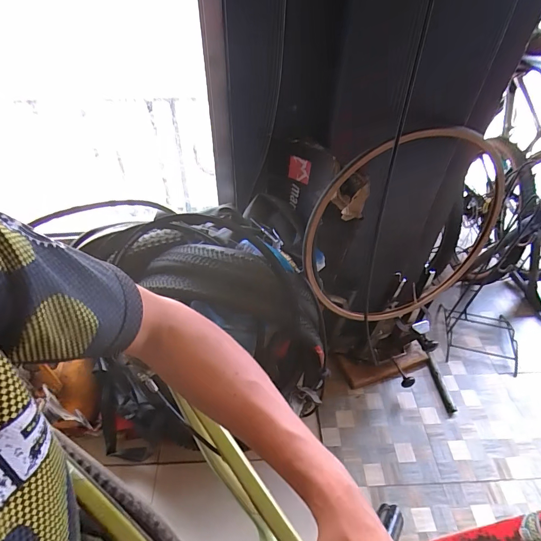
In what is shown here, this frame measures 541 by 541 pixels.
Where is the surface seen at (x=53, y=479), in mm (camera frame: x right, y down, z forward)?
(-154, 149, 255)

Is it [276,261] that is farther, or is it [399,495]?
[399,495]

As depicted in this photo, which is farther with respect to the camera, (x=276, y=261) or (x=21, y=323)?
(x=276, y=261)

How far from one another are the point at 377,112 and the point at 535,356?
1339mm

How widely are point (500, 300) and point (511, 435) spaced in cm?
66.5

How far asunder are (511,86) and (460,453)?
1841mm

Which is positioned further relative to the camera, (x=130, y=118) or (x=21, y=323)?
(x=130, y=118)

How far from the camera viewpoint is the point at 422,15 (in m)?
0.622

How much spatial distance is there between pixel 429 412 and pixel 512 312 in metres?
0.737

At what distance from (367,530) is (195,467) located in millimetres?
1122

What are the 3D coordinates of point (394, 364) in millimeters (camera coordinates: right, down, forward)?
(494, 373, 1432)

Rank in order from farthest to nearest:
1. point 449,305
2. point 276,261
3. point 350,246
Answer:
point 449,305 → point 350,246 → point 276,261

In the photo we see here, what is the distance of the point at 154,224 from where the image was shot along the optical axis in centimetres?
104.2

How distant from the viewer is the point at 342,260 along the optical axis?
113.0 cm

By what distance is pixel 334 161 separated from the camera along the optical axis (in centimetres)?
95.0

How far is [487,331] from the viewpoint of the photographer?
159.0 centimetres

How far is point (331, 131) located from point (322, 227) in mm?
263

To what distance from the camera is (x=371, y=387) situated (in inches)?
56.24

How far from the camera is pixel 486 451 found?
1.282 meters

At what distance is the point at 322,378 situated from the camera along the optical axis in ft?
3.697

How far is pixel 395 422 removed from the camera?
4.436 feet

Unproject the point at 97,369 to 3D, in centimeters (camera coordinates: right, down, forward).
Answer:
(-55.3, 31.5, 114.6)

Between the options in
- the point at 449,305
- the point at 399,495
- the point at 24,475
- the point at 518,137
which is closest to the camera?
the point at 24,475
